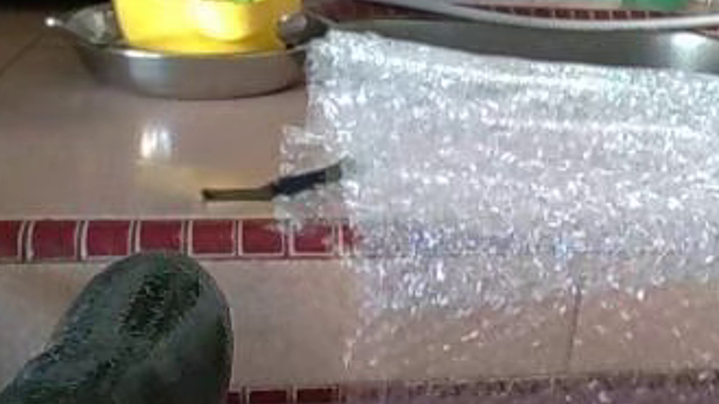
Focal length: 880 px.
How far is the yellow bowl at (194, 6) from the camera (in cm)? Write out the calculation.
True span: about 10.4 cm
Opposite edges: (114, 6), (300, 6)
Span in pixels = 300 - 114 = 186 px
Depth = focal length * true span / span in pixels = 880 * 10.4 / 186 = 49.2 cm
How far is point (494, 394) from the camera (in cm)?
39.3
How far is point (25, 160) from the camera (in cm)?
40.1
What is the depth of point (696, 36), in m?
0.836
